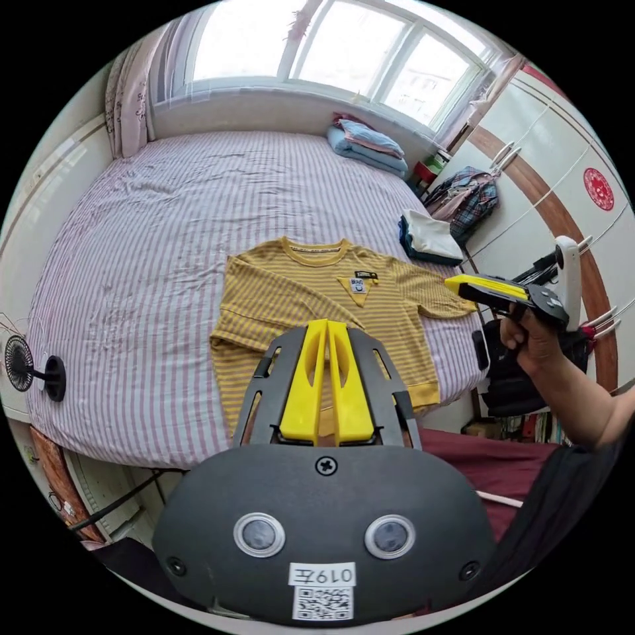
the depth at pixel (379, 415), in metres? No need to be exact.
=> Roughly 0.07 metres.
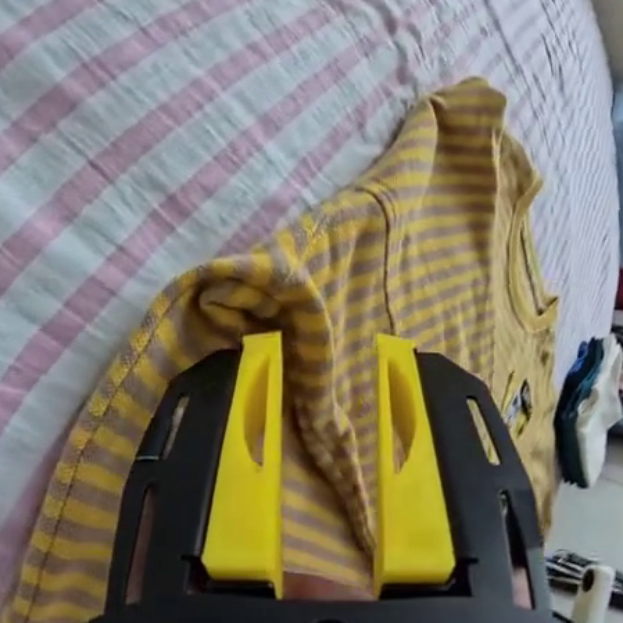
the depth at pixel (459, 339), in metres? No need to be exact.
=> Roughly 0.36 metres.
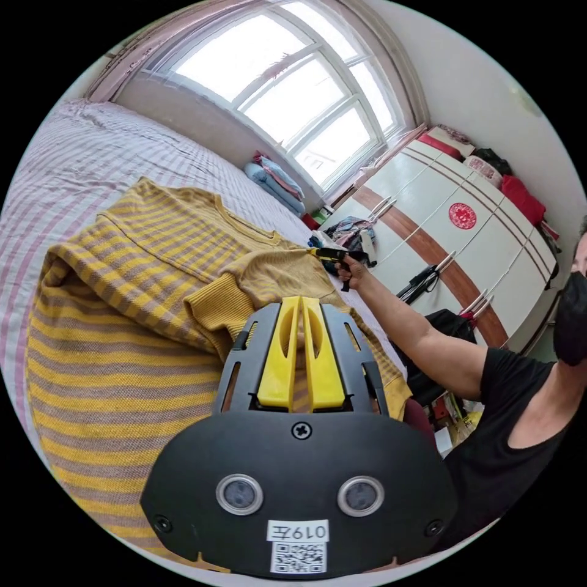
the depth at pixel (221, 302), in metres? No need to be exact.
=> Roughly 0.17 metres.
